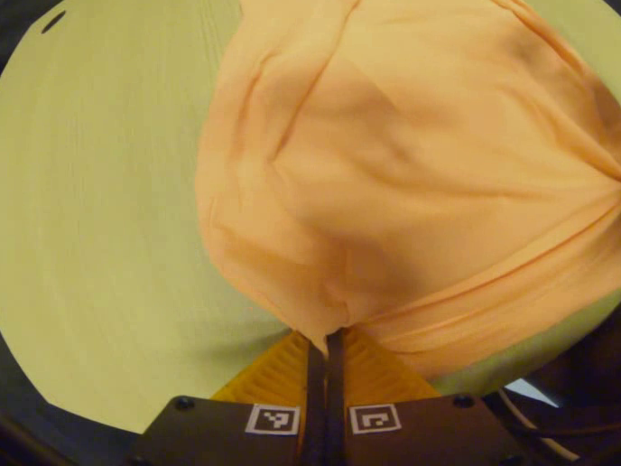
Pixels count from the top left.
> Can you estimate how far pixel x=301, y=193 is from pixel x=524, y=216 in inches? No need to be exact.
5
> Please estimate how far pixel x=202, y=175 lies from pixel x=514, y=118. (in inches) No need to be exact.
7
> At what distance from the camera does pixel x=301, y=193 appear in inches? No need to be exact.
5
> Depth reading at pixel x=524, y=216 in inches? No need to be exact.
5
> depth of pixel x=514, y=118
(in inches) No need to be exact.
5
